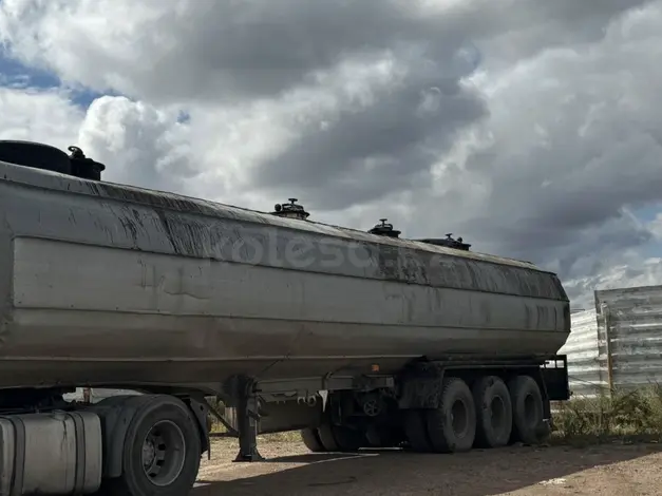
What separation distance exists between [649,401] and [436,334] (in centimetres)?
588

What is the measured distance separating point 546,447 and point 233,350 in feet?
25.1

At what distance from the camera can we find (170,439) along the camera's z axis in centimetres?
991

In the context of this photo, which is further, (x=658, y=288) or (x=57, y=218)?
(x=658, y=288)

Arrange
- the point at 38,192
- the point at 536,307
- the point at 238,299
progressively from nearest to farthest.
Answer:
the point at 38,192, the point at 238,299, the point at 536,307

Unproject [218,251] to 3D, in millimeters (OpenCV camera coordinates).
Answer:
(-1297, 43, 10692)

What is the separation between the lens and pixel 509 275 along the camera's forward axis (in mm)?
17556

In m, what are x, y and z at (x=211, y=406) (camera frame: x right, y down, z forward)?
(-1.47, 1.95, 11.45)

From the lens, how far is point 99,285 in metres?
9.15

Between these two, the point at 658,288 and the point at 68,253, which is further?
the point at 658,288

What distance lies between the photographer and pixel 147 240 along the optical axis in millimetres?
9799

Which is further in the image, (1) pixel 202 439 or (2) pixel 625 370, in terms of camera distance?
(2) pixel 625 370

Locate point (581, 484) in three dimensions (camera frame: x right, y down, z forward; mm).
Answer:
(3027, 2867, 11274)

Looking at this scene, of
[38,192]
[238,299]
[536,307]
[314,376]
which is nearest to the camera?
[38,192]

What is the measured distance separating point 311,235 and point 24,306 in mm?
4837

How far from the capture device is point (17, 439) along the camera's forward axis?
8351 millimetres

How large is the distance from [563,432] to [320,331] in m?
8.35

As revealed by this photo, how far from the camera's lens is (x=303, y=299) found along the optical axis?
1187cm

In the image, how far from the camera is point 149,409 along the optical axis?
949 cm

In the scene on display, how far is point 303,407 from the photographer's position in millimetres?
14288

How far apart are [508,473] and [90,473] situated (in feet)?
19.8

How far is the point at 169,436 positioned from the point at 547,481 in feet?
15.8

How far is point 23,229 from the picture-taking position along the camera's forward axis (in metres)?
8.54
